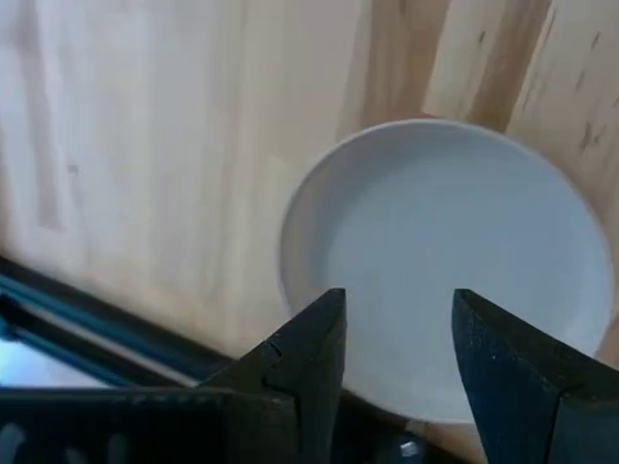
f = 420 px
What's the distance from my viewpoint to the grey-beige plate at x=448, y=251?
(A) 75.0 centimeters (B) 42.5 centimeters (C) 24.0 centimeters
(C)
Should the jaws be shifted right to match up with the grey-beige plate at x=448, y=251?
(A) Yes (B) No
(A)
